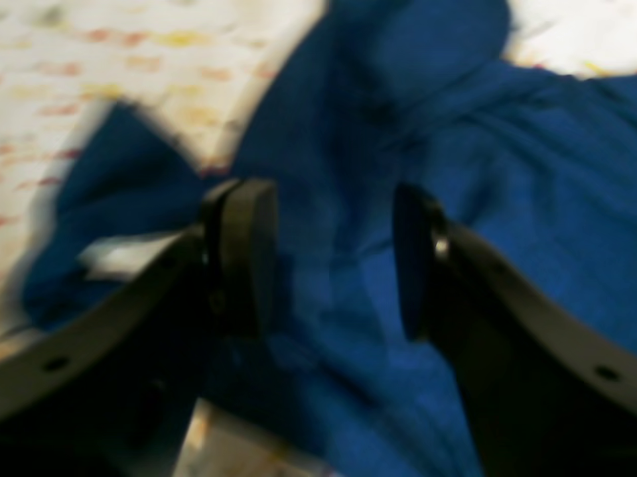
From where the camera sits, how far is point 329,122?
19.8cm

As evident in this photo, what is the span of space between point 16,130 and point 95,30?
0.077 meters

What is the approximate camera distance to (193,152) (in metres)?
0.208

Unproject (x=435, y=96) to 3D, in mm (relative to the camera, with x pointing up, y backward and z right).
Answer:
(75, -189, 62)

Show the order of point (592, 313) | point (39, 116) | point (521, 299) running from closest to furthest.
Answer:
point (521, 299), point (592, 313), point (39, 116)

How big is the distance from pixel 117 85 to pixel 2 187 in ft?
0.310

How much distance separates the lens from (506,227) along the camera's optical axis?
0.178 m

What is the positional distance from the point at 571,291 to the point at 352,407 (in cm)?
12.9

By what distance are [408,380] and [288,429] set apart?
0.073 m

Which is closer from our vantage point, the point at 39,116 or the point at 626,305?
the point at 626,305

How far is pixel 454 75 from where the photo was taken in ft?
0.614

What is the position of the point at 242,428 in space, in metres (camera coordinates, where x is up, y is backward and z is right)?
(-0.109, -0.208, -0.043)

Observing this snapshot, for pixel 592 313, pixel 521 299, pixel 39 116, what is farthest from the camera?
pixel 39 116

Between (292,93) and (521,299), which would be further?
(292,93)

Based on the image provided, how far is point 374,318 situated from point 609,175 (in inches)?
5.50

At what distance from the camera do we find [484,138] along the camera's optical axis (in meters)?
0.187

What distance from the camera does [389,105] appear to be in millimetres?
193

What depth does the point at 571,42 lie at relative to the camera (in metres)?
0.180

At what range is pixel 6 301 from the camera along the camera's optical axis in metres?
0.220

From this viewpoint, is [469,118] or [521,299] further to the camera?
[469,118]

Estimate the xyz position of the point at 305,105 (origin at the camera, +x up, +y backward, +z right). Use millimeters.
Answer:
(72, -198, -7)

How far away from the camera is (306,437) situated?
202 millimetres
